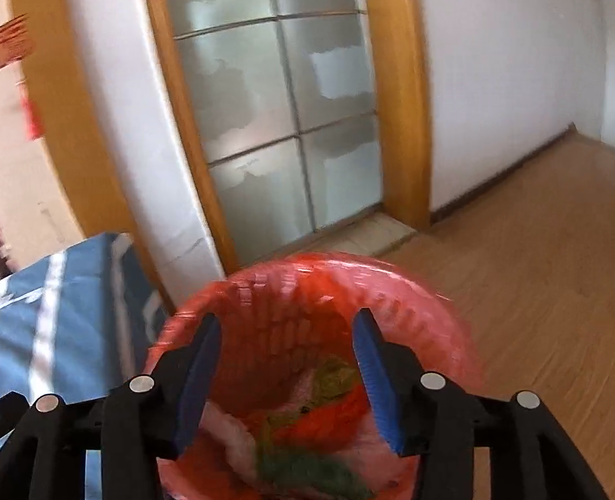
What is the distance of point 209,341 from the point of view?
10.0cm

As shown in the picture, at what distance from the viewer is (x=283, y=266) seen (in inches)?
14.04

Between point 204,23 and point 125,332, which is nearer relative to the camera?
point 125,332

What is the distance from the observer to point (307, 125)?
1.379 meters

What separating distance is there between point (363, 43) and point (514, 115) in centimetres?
118.5

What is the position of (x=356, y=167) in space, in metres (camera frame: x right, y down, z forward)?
(0.245, -0.408, 1.630)

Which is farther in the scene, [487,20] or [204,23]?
[487,20]

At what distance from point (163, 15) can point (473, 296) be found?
4.742 ft

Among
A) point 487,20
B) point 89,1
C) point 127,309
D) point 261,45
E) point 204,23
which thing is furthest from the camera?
point 487,20

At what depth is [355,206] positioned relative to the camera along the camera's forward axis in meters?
1.745

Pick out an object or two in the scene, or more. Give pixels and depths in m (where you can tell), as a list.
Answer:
- green bag (316, 470)
- red bag (332, 419): 0.318 m

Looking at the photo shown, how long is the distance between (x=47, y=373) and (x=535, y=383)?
49.52 inches

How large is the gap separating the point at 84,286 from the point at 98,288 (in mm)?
31

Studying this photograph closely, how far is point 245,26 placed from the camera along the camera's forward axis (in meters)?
1.038

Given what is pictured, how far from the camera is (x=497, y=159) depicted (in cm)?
182.6

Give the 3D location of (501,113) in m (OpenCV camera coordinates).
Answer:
(1.198, -0.806, 1.664)

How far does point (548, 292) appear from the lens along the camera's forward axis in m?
1.172

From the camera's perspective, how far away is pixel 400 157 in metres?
1.529
